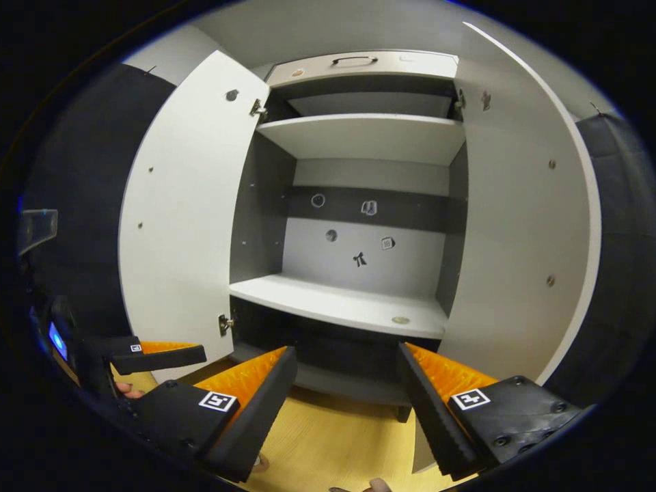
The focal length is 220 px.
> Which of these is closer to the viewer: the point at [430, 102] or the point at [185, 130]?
the point at [185, 130]
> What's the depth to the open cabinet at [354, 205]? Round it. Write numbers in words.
fifty-nine centimetres
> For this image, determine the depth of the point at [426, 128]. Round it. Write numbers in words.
thirty-five centimetres
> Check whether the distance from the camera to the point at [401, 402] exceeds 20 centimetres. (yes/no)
yes
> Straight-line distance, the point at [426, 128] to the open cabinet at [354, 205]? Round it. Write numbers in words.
thirty-one centimetres
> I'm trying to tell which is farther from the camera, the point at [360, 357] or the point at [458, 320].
the point at [360, 357]
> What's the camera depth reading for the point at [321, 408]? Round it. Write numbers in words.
forty-five centimetres
